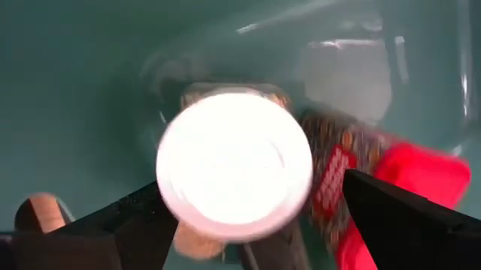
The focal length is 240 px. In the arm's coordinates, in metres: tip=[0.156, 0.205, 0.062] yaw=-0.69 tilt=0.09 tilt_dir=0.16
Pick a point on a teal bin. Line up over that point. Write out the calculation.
Teal bin: pixel (370, 58)
Where the gripper would land: (251, 137)
Error right in the image ≈ 0.082 m
Error up in the image ≈ 0.055 m
Image right, in the arm's axes = (cos(yaw), sin(yaw)) = (cos(-0.69), sin(-0.69)) = (0.771, -0.637)
Image up, in the arm's axes = (-sin(yaw), cos(yaw)) = (0.637, 0.771)
Move = error right × image right + error up × image up = 0.082 × (0.771, -0.637) + 0.055 × (0.637, 0.771) = (0.098, -0.010) m
Target = tip + move = (0.156, 0.205) + (0.098, -0.010) = (0.254, 0.195) m
Distance to move = √(0.098² + (-0.010)²) = 0.099 m
Lined up to begin with (within 0.02 m)? 0.099 ≥ 0.02, so no
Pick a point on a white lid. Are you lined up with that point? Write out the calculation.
White lid: pixel (234, 160)
Where the gripper would land: (251, 137)
Error right in the image ≈ -0.015 m
Error up in the image ≈ 0.024 m, after correcting for the viewing angle (in raw pixels, the point is below the landing spot)
Image right, in the arm's axes = (cos(yaw), sin(yaw)) = (cos(-0.69), sin(-0.69)) = (0.771, -0.637)
Image up, in the arm's axes = (-sin(yaw), cos(yaw)) = (0.637, 0.771)
Move = error right × image right + error up × image up = -0.015 × (0.771, -0.637) + 0.024 × (0.637, 0.771) = (0.004, 0.028) m
Target = tip + move = (0.156, 0.205) + (0.004, 0.028) = (0.160, 0.233) m
Distance to move = √(0.004² + 0.028²) = 0.028 m
Lined up (within 0.02 m)? 0.028 ≥ 0.02, so no
